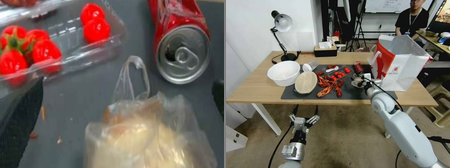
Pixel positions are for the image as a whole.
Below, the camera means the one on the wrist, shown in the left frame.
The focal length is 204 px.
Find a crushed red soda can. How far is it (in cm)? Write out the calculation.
Pixel: (178, 23)
Endpoints: (154, 26), (205, 19)
Apparent size = sqrt((205 - 154)**2 + (26 - 19)**2) = 51 px
True size ~ 5.2 cm
Depth = focal length * true size / apparent size = 204 * 5.2 / 51 = 20.8 cm
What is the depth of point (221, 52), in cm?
25.2
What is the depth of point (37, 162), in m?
0.18
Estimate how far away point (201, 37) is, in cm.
19.6
